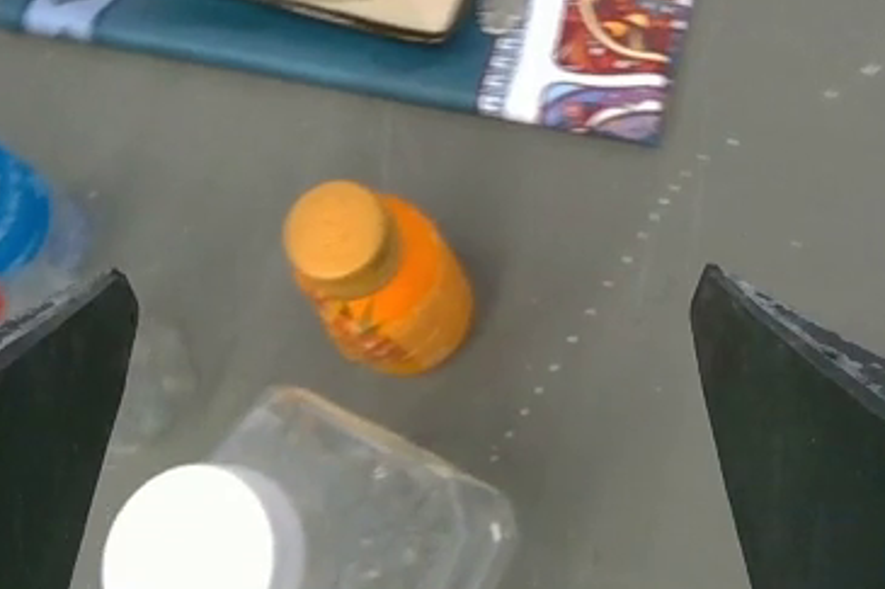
Would a gripper entering from the left border of the photo reach the white cap near 207,549 sooner than one entering from the right border?
(A) no
(B) yes
(B) yes
If the orange juice bottle near 384,282 tows the white cap near 207,549 behind it, which way is the pair heading in the image, left or right?
(A) left
(B) right
(B) right
Does the orange juice bottle near 384,282 fall short of being as close to the camera as the white cap near 207,549?
(A) no
(B) yes
(B) yes
A list sorted from nearest to farthest from the camera puts the orange juice bottle near 384,282 before the white cap near 207,549. Is that order wrong or correct?
(A) correct
(B) wrong
(B) wrong
